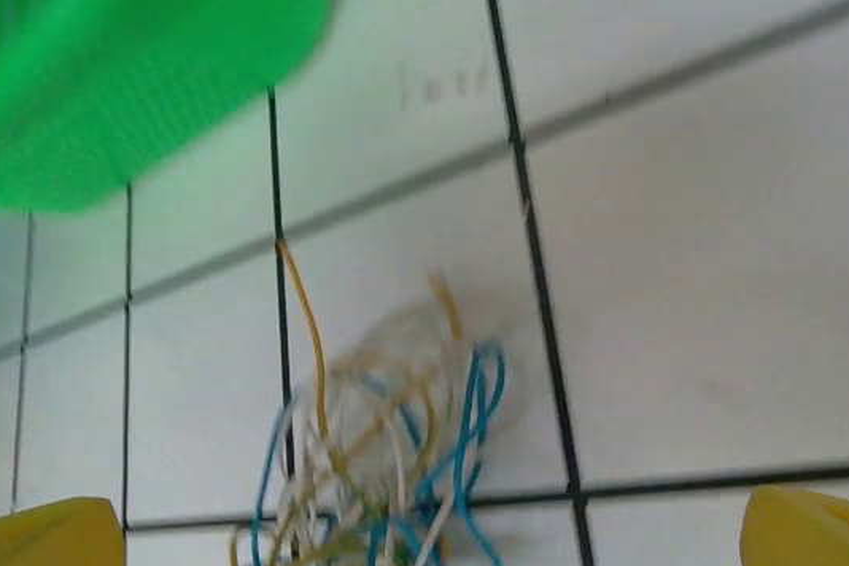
Q: If this image were displayed normally, would the part of the green basket at pixel x=88, y=35 show up on the left or right half?
A: left
Q: Which way should the camera turn, right or left, for the green basket at pixel x=88, y=35 to leave the frame before whatever is at the centre of the current view does?
A: right
